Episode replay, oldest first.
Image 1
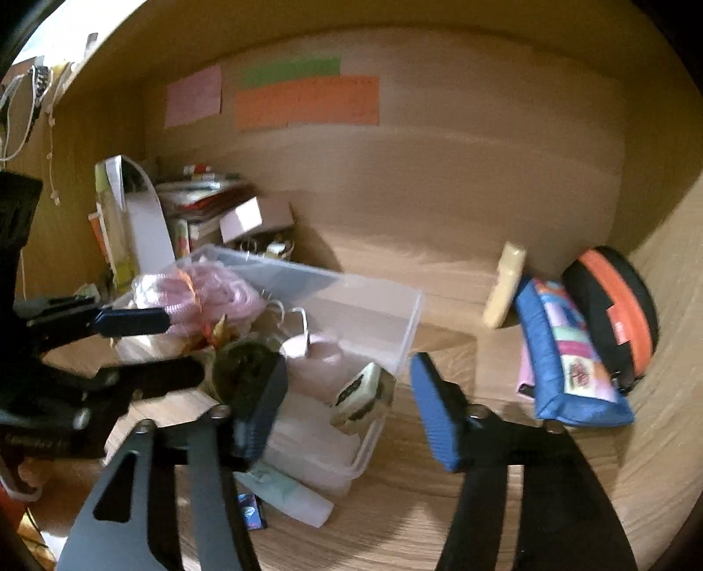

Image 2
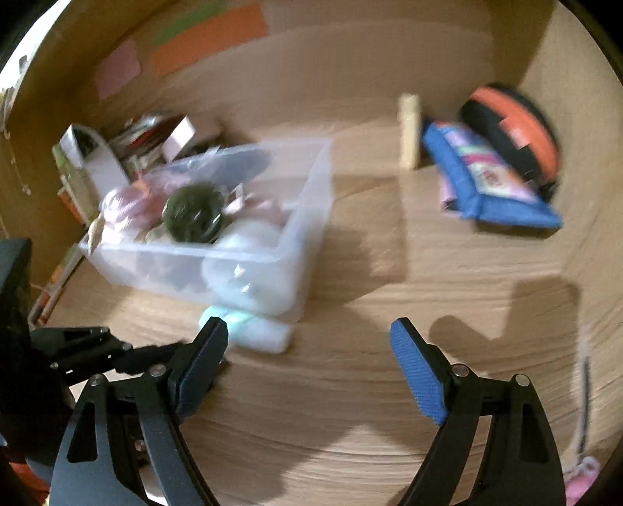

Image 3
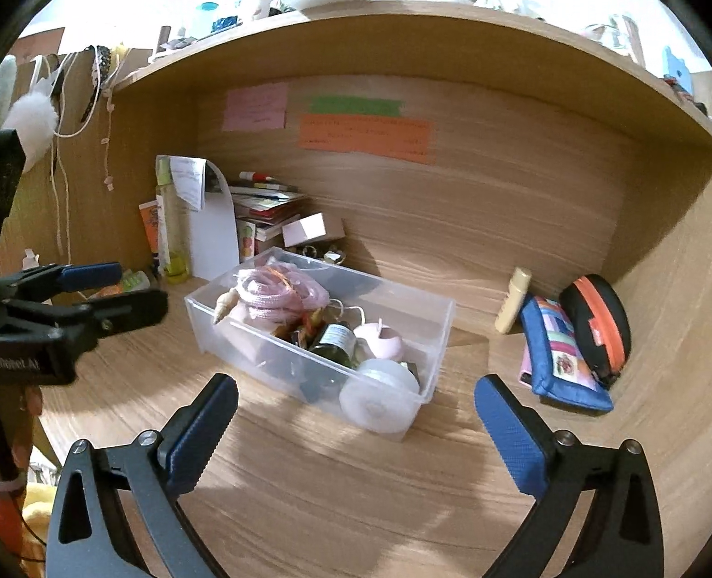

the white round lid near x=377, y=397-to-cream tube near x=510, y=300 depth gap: 5.8 inches
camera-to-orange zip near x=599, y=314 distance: 9.2 inches
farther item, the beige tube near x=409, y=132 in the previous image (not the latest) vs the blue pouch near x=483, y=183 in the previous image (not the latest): The beige tube
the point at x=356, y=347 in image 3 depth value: 11.1 inches
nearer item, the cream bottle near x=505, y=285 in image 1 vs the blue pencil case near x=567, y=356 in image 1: The blue pencil case
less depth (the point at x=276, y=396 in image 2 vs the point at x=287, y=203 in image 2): The point at x=276, y=396 in image 2
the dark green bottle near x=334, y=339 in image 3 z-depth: 9.5 inches
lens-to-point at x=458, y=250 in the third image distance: 16.0 inches
